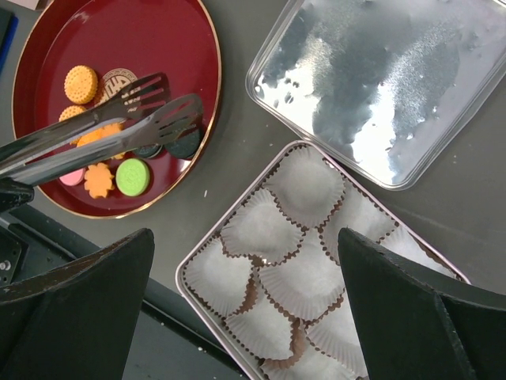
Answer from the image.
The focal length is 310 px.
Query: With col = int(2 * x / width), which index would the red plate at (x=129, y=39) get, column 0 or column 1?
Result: column 0
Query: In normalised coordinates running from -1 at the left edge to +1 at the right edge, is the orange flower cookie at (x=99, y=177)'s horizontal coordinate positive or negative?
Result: negative
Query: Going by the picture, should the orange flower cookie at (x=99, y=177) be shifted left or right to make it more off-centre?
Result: left
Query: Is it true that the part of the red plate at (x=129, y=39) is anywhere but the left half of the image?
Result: no
